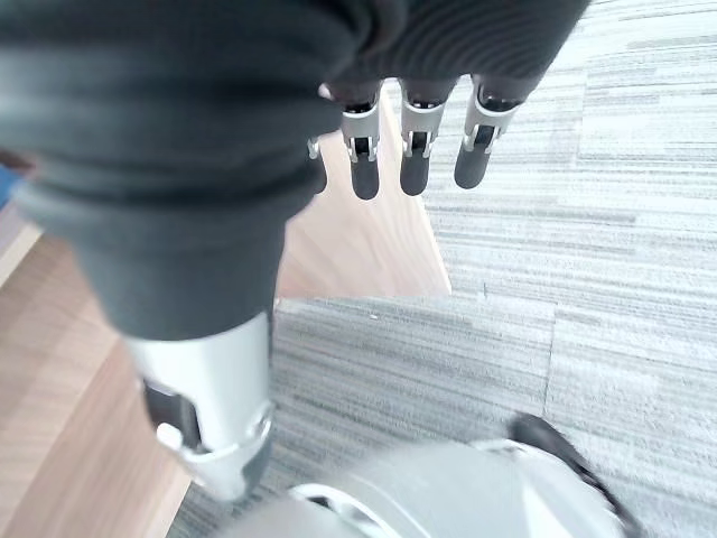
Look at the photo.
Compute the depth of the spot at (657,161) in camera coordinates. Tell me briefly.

25.1 in from the camera.

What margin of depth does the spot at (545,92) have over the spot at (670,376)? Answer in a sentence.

The spot at (545,92) is farther by 12.9 in.

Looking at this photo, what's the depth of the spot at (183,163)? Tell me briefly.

About 2.2 in from the camera.

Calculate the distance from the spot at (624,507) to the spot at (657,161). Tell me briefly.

Close to 22.8 in.

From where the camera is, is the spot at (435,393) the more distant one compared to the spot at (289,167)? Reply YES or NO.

YES.

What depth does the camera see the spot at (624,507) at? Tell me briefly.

Depth: 17.4 in.

